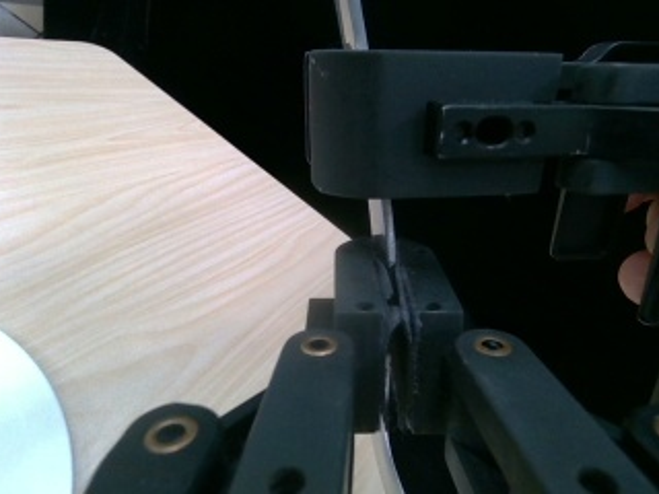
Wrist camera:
Between the surface at column 169, row 280 and the surface at column 23, row 418, the more distant from the lens is the surface at column 169, row 280.
When the surface at column 390, row 71 and the surface at column 396, row 297 are compared by distance to the camera, the closer is the surface at column 390, row 71.
The camera is separated from the surface at column 200, row 260 by 30.4 cm.
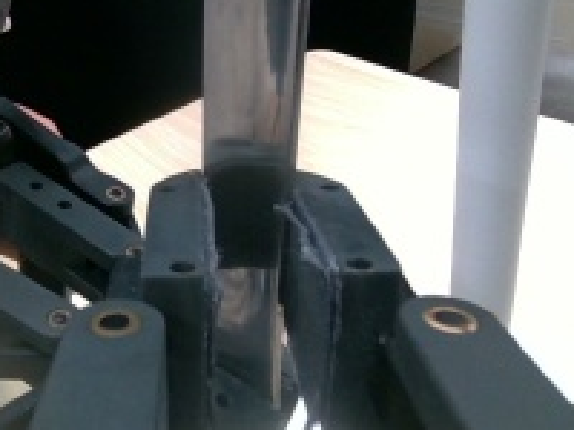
Between the surface at column 90, row 385 and the surface at column 276, row 362, the more distant from the lens is the surface at column 276, row 362.
When the surface at column 526, row 382 and the surface at column 225, row 67 are compared by distance to the camera, the closer is the surface at column 526, row 382.
The camera is separated from the surface at column 437, row 116 by 56.9 cm.
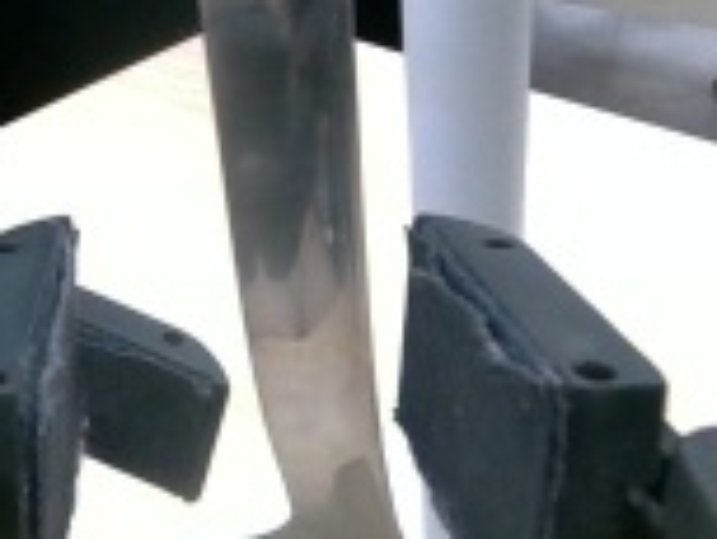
Between the surface at column 602, row 503 and the surface at column 49, row 49, the more distant from the lens is the surface at column 49, row 49.
When the surface at column 452, row 100 and the surface at column 25, row 133 are compared by distance to the camera, the closer is the surface at column 452, row 100.
The camera is separated from the surface at column 569, row 353 by 8.5 cm.
